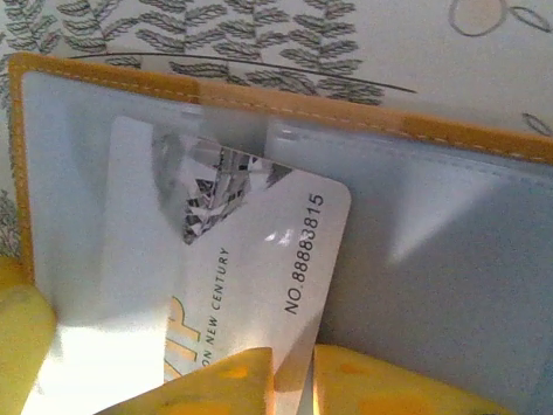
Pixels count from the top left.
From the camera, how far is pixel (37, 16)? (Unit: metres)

0.124

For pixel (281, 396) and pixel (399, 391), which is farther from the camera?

pixel (281, 396)

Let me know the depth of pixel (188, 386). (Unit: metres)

0.075

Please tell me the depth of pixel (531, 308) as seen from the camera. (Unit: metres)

0.073

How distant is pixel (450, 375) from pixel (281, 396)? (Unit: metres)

0.035

